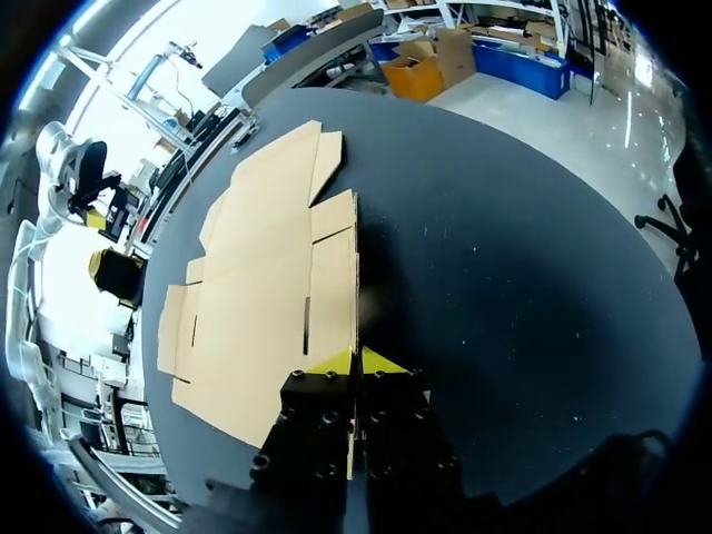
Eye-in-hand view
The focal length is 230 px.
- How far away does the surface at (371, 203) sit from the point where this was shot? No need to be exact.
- 0.19 metres.
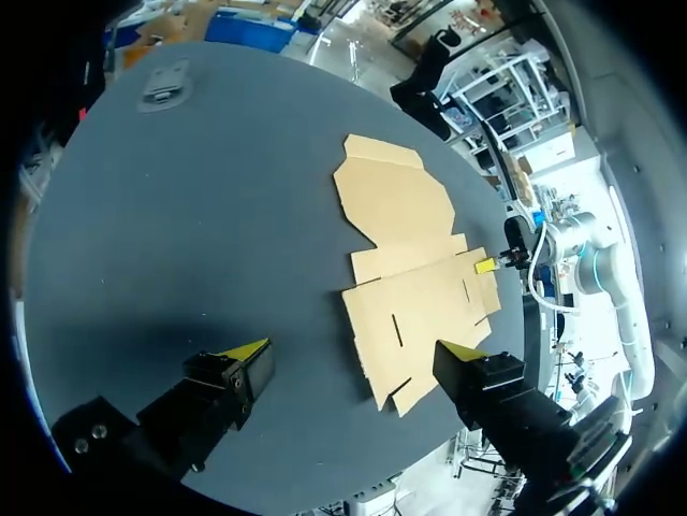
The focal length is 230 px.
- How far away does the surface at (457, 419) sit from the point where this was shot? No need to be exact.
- 0.32 metres.
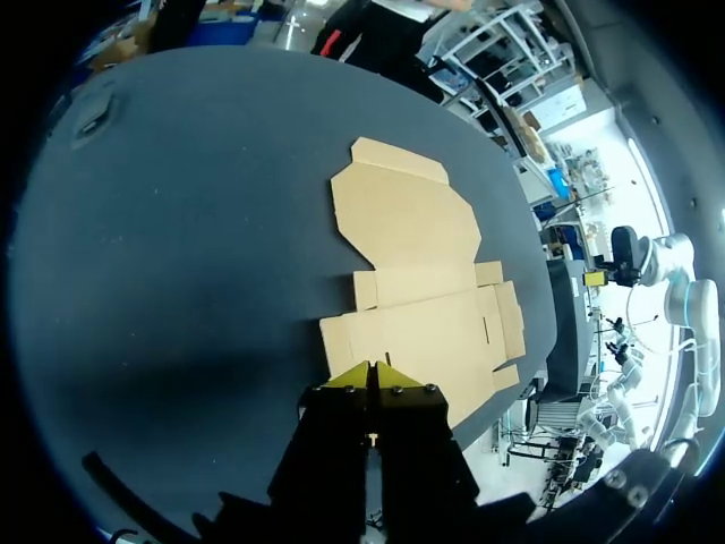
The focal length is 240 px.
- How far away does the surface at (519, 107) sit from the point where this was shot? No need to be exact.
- 2.33 metres.
